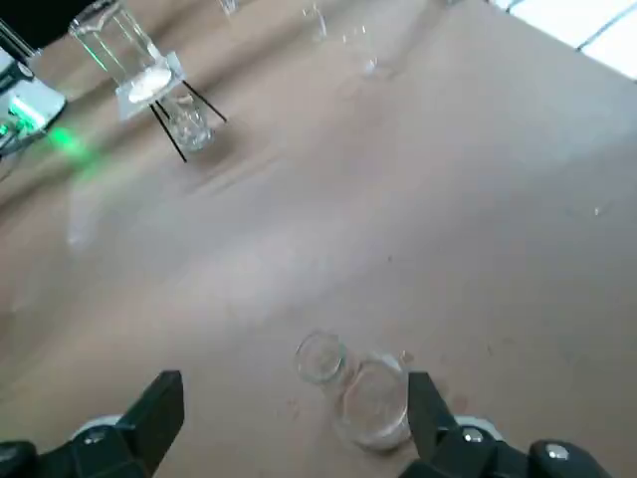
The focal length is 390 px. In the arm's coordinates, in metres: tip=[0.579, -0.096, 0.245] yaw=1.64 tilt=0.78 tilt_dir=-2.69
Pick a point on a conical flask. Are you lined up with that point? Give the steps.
Conical flask: pixel (376, 403)
Where the gripper would land if it went straight down: (407, 443)
Error right in the picture: about -0.026 m
Error up in the picture: about 0.036 m
Picture right, in the arm's axes = (cos(yaw), sin(yaw)) = (cos(1.64), sin(1.64)) = (-0.069, 0.998)
Picture up, in the arm's axes = (-sin(yaw), cos(yaw)) = (-0.998, -0.069)
Move = error right * picture right + error up * picture up = -0.026 * (-0.069, 0.998) + 0.036 * (-0.998, -0.069) = (-0.034, -0.028) m
Goal = tip + move = (0.579, -0.096) + (-0.034, -0.028) = (0.545, -0.124) m
Distance to move = sqrt((-0.034)^2 + (-0.028)^2) = 0.044 m
Lined up (within 0.02 m)? 0.044 >= 0.02, so no
